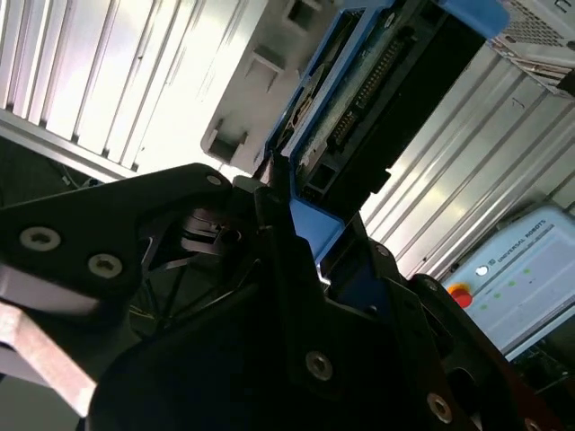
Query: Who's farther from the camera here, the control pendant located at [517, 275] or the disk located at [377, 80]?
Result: The control pendant
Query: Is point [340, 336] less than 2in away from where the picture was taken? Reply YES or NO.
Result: NO
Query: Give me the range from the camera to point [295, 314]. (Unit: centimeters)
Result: Roughly 7.2cm
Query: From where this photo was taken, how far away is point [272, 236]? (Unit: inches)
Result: Roughly 3.7in
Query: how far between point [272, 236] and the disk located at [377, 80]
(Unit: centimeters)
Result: Roughly 6.3cm
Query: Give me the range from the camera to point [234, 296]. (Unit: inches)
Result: Roughly 3.1in
